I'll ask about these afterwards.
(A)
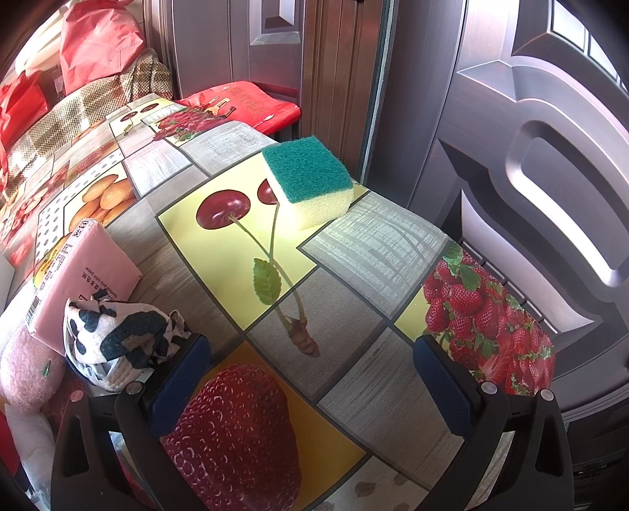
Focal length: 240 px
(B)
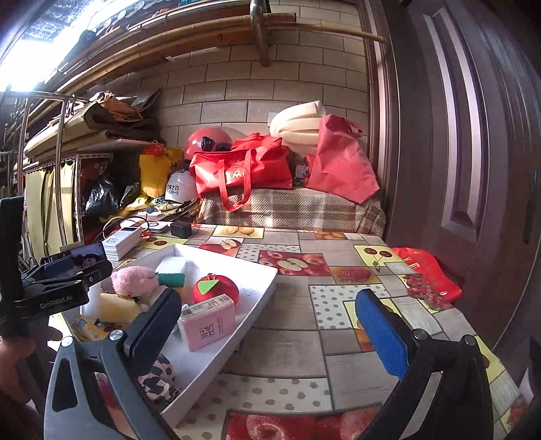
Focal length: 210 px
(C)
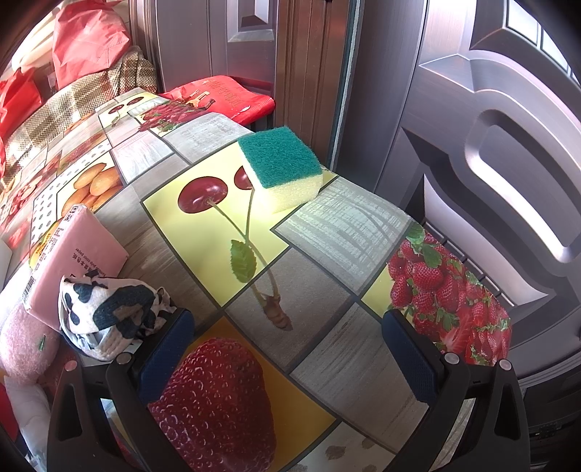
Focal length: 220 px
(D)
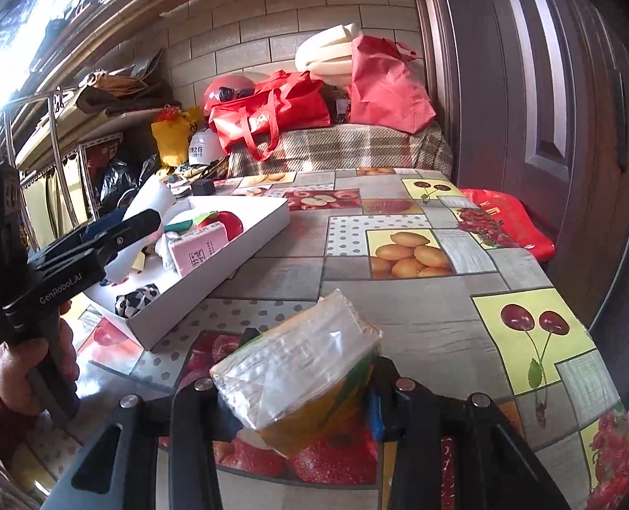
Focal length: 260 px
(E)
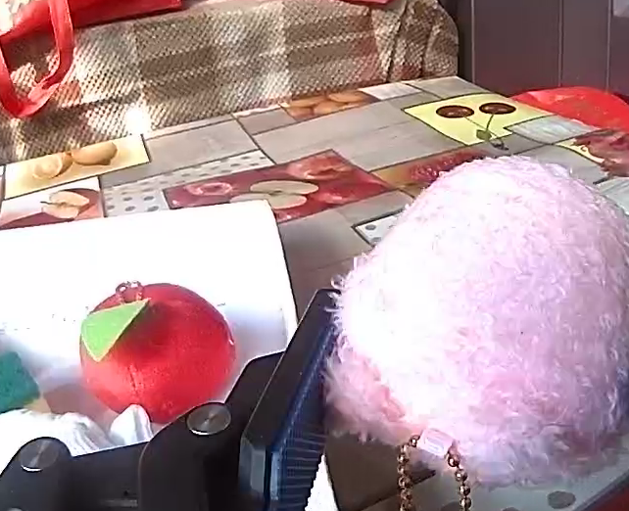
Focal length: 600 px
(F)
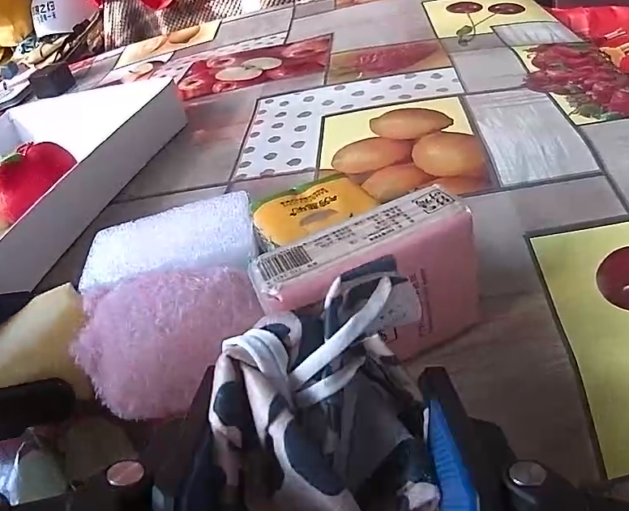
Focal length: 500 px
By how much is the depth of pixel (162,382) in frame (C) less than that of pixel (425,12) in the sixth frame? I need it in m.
0.419 m
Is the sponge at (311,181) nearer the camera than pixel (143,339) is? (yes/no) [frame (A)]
no
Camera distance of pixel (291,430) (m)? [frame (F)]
0.092 m
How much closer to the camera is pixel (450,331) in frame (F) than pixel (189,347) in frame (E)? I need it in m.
0.068 m
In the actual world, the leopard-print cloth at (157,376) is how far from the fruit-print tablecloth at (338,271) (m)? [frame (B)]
0.399 m
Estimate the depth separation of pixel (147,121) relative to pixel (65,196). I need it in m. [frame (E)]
0.231 m
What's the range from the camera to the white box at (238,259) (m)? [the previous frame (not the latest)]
0.356 m
